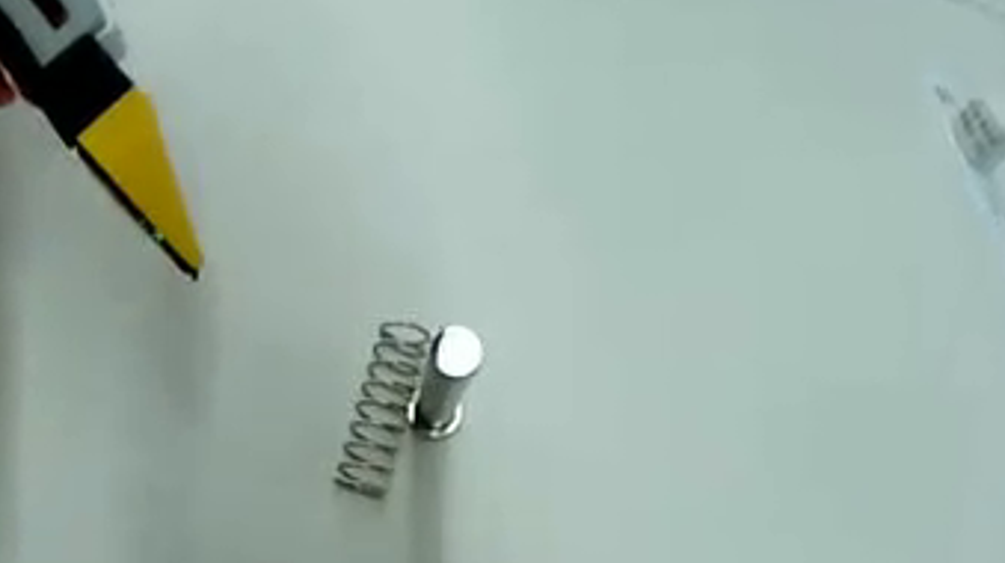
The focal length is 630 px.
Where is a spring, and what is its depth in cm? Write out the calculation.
Position in the image: (377, 425)
Edge pixels: (359, 491), (409, 323)
Size in the image = √((409 − 359)² + (491 − 323)²) = 175 px
Actual size ≈ 5.5 cm
Distance = focal length × actual size ÷ size in the image = 630 × 5.5 ÷ 175 = 19.8 cm
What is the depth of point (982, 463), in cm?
21.1
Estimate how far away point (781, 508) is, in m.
0.194
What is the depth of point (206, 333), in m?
0.192
